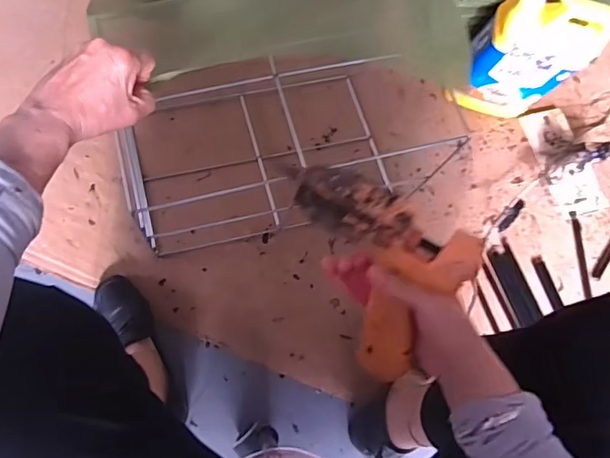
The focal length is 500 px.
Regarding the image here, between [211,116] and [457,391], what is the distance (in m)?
0.598

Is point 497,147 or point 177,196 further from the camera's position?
point 497,147

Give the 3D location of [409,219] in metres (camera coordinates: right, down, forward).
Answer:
(0.082, -0.009, 0.413)

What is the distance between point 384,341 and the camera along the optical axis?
0.462 m

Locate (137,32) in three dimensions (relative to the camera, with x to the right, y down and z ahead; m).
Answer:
(-0.237, -0.277, 0.654)

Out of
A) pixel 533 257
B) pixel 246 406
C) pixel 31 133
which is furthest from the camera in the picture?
pixel 533 257

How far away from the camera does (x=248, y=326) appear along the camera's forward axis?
31.17 inches

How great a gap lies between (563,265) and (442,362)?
56.2 centimetres

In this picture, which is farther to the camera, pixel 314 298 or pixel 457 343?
pixel 314 298

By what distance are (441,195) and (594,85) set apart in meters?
0.402

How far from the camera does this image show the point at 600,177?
958mm

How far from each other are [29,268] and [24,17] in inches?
19.27

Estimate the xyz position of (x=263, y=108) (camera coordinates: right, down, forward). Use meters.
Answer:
(-0.076, -0.215, 0.870)

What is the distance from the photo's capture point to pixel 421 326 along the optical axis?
17.38 inches

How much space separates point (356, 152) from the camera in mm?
894

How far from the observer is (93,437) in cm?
34.2

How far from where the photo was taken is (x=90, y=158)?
800 mm

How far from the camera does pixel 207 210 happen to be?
2.644ft

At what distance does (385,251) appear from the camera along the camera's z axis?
428mm

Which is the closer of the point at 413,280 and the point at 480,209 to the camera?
the point at 413,280

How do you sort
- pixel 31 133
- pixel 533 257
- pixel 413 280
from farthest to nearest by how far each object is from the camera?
pixel 533 257 → pixel 413 280 → pixel 31 133

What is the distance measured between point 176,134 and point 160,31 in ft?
0.635

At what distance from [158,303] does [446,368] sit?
1.553ft
